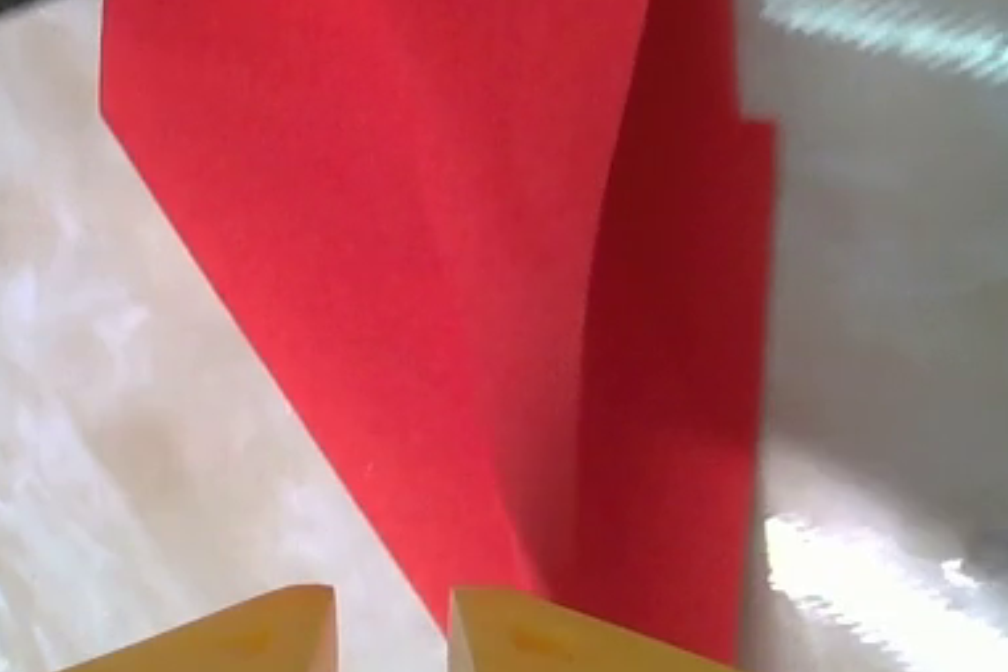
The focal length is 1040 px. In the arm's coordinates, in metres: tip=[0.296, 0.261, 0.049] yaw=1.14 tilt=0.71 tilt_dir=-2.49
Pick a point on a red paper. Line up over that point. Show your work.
Red paper: pixel (490, 268)
Spot straight below the gripper: (586, 505)
Offset right in the picture ~ -0.013 m
Offset up in the picture ~ 0.027 m
Picture right, in the arm's axes = (cos(yaw), sin(yaw)) = (cos(1.14), sin(1.14)) = (0.418, 0.909)
Picture up, in the arm's axes = (-sin(yaw), cos(yaw)) = (-0.909, 0.418)
Move = offset right * picture right + offset up * picture up = -0.013 * (0.418, 0.909) + 0.027 * (-0.909, 0.418) = (-0.030, -0.001) m
New position = tip + move = (0.296, 0.261) + (-0.030, -0.001) = (0.266, 0.260) m
Distance to move = sqrt((-0.030)**2 + (-0.001)**2) = 0.030 m
Lined up already (within 0.02 m)? 0.030 >= 0.02, so no
